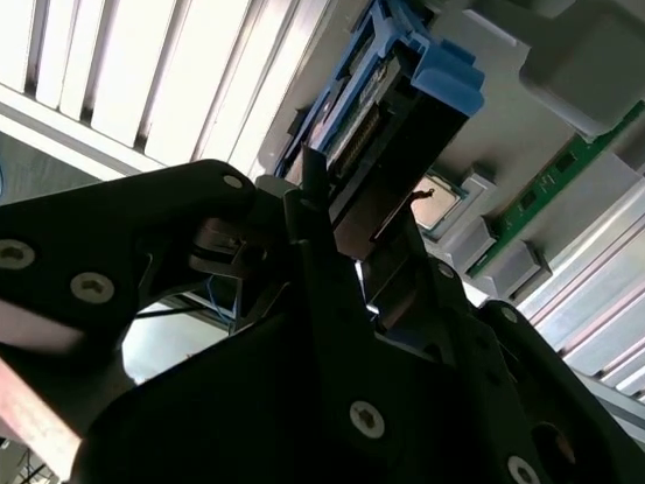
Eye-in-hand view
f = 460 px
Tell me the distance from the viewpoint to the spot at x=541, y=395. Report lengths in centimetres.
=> about 10.2 centimetres
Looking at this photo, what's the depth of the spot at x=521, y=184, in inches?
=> about 11.3 inches
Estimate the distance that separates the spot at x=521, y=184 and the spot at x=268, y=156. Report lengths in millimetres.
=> about 161 millimetres
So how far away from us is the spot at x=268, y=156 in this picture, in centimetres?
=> about 30.1 centimetres
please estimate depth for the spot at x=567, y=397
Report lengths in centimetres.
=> about 9.9 centimetres
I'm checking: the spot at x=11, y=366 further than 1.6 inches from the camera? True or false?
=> true
